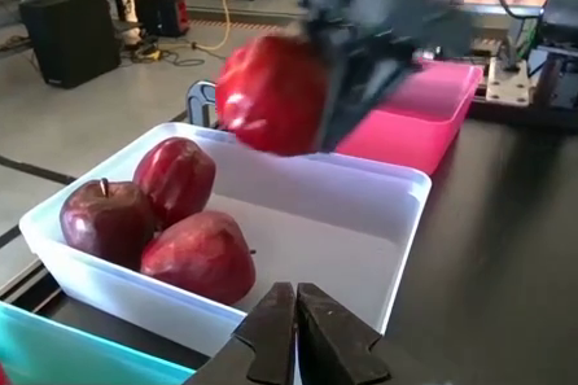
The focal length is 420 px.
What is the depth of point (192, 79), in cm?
324.9
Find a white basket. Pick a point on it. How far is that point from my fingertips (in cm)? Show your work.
Where the fingertips would meet: at (298, 305), depth ~ 11.0 cm
White basket: at (386, 235), depth ~ 36.1 cm
Ahead = object depth - fingertip depth = 36.1 - 11.0 = 25.1 cm
Right of the fingertips ~ 10.0 cm
Down from the fingertips ~ -1.6 cm
Distance = sqrt(ahead**2 + right**2 + down**2) = sqrt(25.1**2 + 10.0**2 + (-1.6)**2) = 27.1 cm
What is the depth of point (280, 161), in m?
0.373
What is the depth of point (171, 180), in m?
0.348
